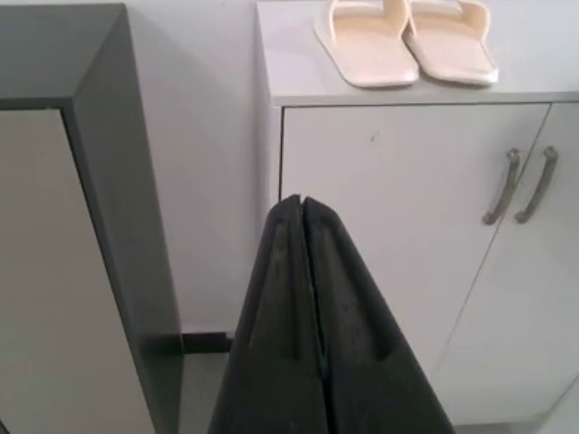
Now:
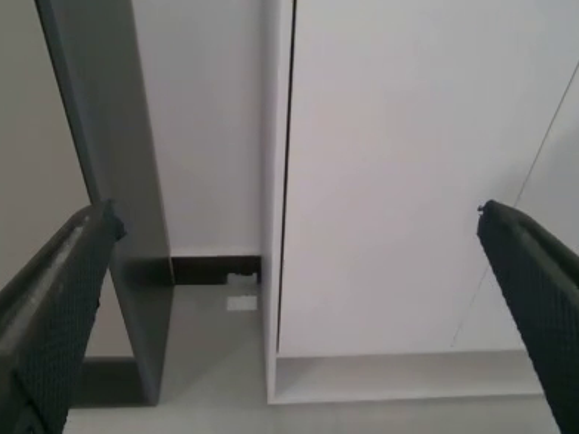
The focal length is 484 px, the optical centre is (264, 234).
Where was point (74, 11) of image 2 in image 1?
[114, 222]
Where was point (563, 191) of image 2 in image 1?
[487, 328]
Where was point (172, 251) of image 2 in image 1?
[182, 328]
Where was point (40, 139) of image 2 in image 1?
[89, 308]
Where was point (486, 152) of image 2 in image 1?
[423, 309]
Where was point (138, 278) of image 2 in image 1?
[158, 376]
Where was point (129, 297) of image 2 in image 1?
[152, 398]
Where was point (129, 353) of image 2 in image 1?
out of view
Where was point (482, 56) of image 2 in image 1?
[412, 257]
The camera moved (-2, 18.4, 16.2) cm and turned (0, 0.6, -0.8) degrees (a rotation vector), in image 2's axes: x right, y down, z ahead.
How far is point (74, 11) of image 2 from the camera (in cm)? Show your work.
Same point in image 1: (114, 222)
Lens distortion: small
With the camera's turn undone = (114, 222) rotated by (0, -0.6, 0.8) degrees = (109, 220)
Disparity in y = 220 - 11 = 209 px
Pixels from centre = 220 - 234 = -14 px
Depth = (focal length * move down - pixels from centre * move ahead) / disparity = (484 * 18.4 - (-14) * 16.2) / 209 = (8905.6 - (-226.8)) / 209 = 9132.4 / 209 = 43.7 cm
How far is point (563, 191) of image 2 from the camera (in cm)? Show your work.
Same point in image 1: (487, 328)
Lens distortion: small
With the camera's turn undone = (487, 328) rotated by (0, -0.6, 0.8) degrees = (480, 331)
Disparity in y = 331 - 191 = 140 px
Pixels from centre = 331 - 234 = 97 px
Depth = (focal length * move down - pixels from centre * move ahead) / disparity = (484 * 18.4 - 97 * 16.2) / 140 = (8905.6 - 1571.4) / 140 = 7334.2 / 140 = 52.4 cm
